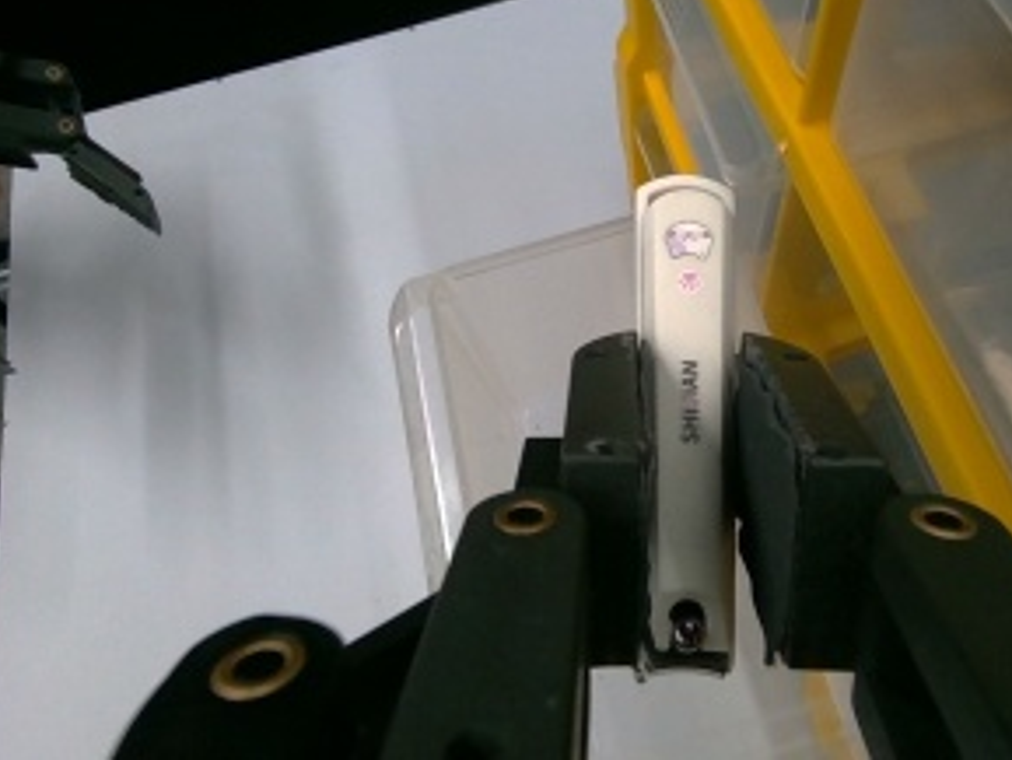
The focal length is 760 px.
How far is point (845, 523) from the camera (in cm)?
7.1
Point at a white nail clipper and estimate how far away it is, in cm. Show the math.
Position in the image: (688, 204)
Edge pixels: (686, 176), (686, 667)
Size in the image = 667 − 176 = 491 px
True size ≈ 5.7 cm
Depth = focal length × true size / size in the image = 760 × 5.7 / 491 = 8.8 cm
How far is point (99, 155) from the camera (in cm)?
30.4
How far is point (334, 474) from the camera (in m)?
0.368
